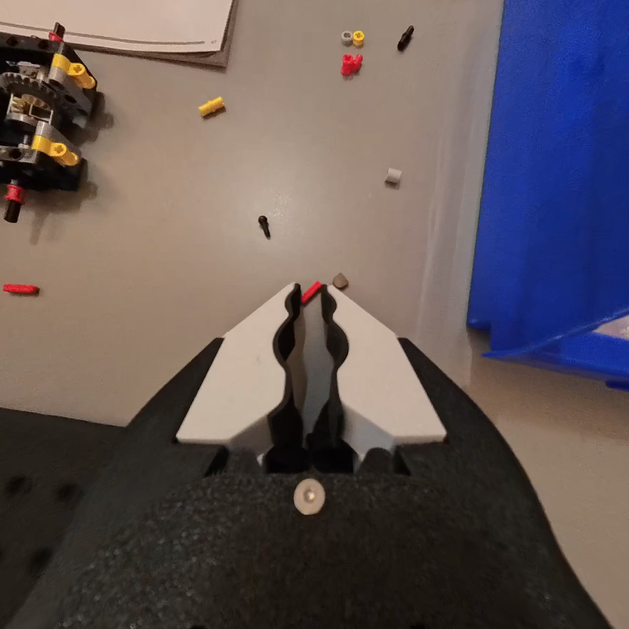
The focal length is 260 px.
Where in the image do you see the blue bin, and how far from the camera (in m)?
(561, 170), 0.101 m

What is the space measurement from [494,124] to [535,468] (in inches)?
8.11

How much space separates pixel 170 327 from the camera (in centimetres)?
14.8

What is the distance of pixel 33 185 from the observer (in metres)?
0.150

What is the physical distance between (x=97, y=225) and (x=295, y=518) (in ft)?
0.612

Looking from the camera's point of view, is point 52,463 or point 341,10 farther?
point 341,10

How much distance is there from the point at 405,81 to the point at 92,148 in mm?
206

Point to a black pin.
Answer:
[264, 225]

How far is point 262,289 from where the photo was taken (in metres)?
0.154

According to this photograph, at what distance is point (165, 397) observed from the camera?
0.241 feet

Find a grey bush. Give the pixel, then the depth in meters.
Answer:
(393, 176), 0.161 meters

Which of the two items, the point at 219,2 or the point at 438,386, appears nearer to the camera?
the point at 438,386

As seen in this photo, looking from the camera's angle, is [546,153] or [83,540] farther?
[546,153]

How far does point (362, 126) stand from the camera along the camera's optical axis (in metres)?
0.173

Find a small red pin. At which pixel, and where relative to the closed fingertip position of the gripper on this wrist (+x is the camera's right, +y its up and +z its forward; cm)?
[310, 292], offset (-0.1, -0.2, -0.1)

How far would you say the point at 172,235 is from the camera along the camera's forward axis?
156mm

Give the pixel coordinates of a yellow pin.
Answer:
(211,106)

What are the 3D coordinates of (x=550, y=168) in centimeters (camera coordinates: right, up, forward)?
(9.6, 5.9, 10.8)

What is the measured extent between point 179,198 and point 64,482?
15.4 centimetres

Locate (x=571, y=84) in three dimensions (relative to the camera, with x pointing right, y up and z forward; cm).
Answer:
(10.2, 9.1, 10.5)

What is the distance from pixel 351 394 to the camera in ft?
0.243

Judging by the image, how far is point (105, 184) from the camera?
159 millimetres
